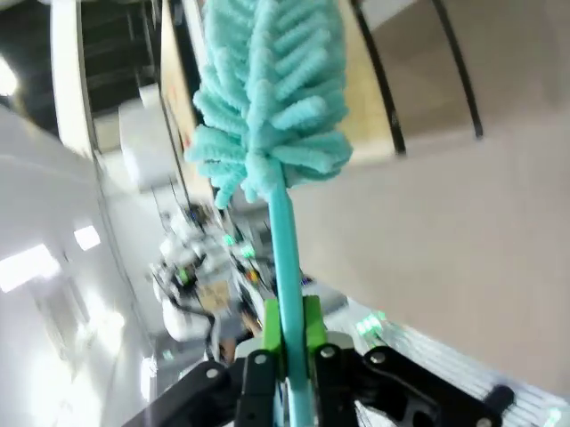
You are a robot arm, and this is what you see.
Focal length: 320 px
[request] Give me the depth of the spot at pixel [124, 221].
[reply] Roughly 173.6 inches
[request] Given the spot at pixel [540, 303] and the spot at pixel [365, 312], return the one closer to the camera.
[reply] The spot at pixel [540, 303]
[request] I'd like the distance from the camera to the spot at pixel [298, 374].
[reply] Roughly 4.6 inches
